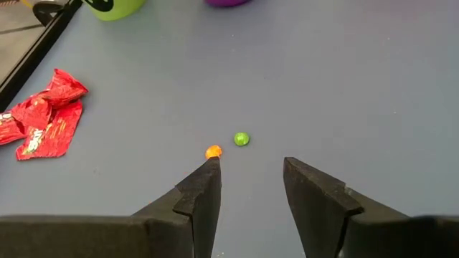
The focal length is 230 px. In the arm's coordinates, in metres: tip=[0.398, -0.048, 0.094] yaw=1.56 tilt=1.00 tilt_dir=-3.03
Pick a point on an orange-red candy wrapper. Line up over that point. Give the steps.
Orange-red candy wrapper: pixel (46, 143)
Spot straight below the gripper: (268, 226)
Gap right in the image ≈ -0.262 m
Gap up in the image ≈ 0.110 m
Image right, in the arm's axes = (cos(yaw), sin(yaw)) = (cos(1.56), sin(1.56)) = (0.011, 1.000)
Image up, in the arm's axes = (-sin(yaw), cos(yaw)) = (-1.000, 0.011)
Move = gap right × image right + gap up × image up = -0.262 × (0.011, 1.000) + 0.110 × (-1.000, 0.011) = (-0.113, -0.261) m
Target = tip + move = (0.398, -0.048) + (-0.113, -0.261) = (0.285, -0.309) m
Length of the move = √((-0.113)² + (-0.261)²) = 0.284 m
Already lined up (within 0.02 m)? 0.284 ≥ 0.02, so no
